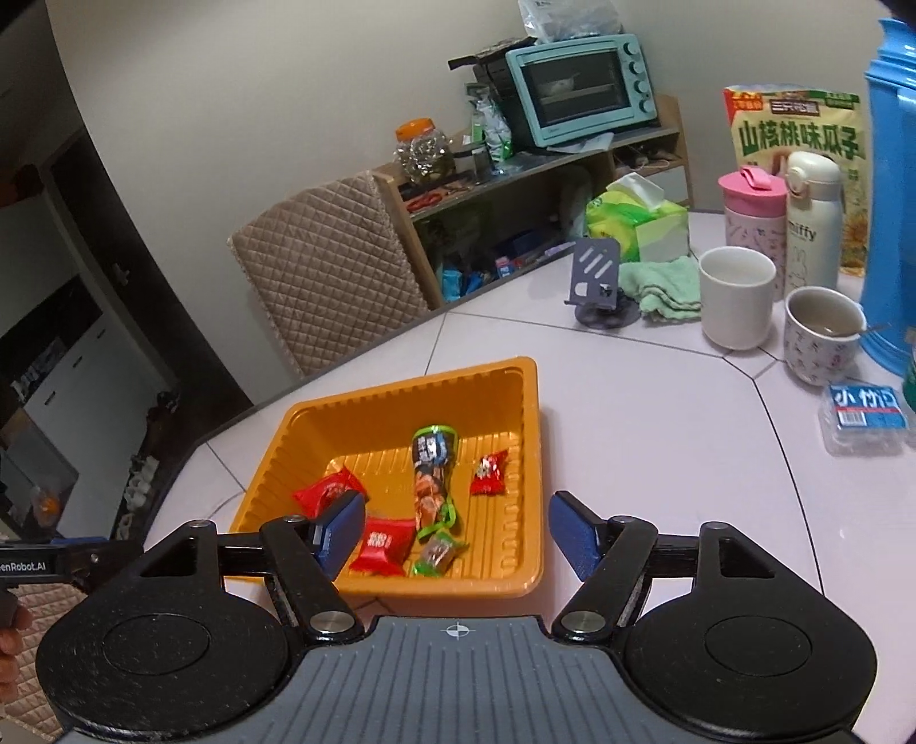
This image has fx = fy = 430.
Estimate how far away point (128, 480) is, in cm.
195.2
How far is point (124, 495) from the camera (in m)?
1.849
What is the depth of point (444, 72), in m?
1.048
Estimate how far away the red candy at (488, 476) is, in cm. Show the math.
Actual size ≈ 3.5 cm
Edges: (487, 494), (490, 454)
Size in the image = sqrt((490 - 487)^2 + (494 - 454)^2) = 40 px
Depth = focal length * actual size / size in the image = 430 * 3.5 / 40 = 37.6 cm
